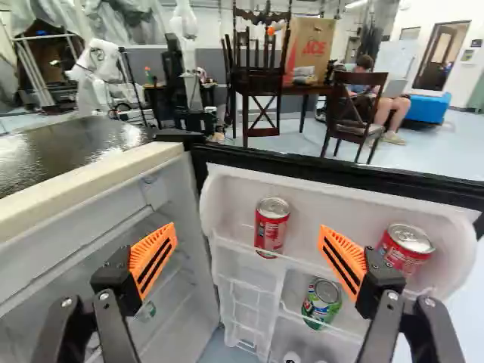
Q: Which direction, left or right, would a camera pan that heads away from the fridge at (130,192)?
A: Right
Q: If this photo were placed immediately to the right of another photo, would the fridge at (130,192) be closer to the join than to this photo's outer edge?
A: Yes
